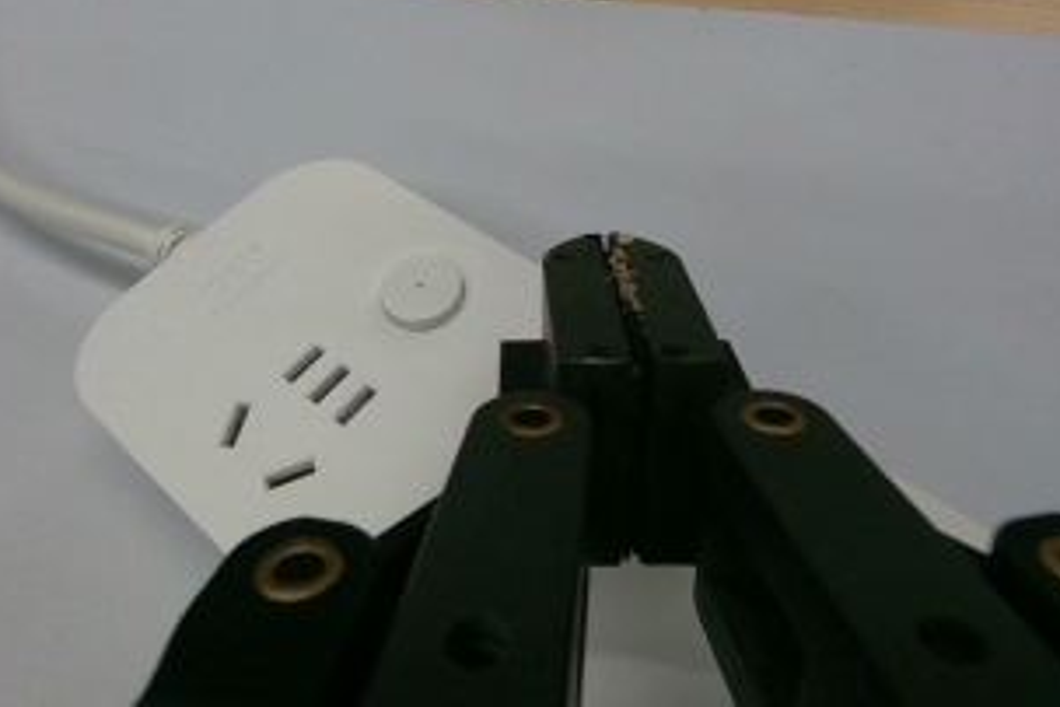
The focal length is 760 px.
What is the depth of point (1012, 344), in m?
0.15
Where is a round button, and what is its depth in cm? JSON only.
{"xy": [418, 288], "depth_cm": 13.1}
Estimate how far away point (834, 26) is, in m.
0.22
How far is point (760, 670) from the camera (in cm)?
6.7
